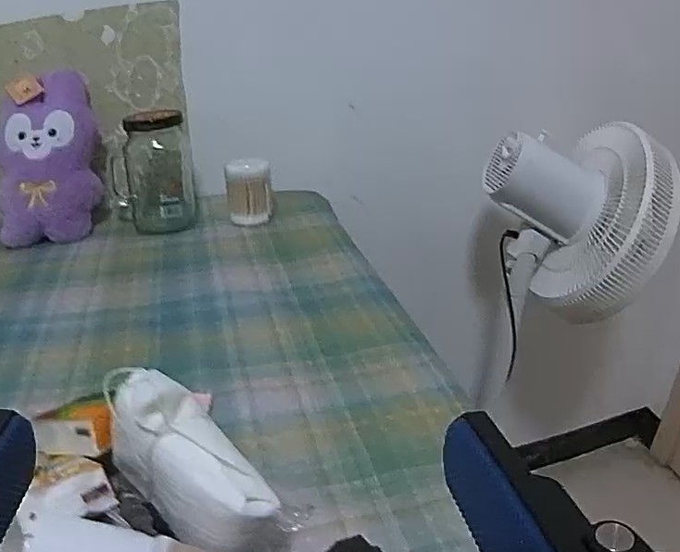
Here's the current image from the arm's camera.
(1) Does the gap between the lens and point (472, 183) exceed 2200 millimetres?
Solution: No.
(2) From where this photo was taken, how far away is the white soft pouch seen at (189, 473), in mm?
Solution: 221
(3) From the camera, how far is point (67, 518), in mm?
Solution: 209
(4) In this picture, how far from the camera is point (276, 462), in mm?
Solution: 323
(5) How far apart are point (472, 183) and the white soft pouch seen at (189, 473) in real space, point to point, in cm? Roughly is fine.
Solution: 74
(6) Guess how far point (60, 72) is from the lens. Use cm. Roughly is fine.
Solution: 63
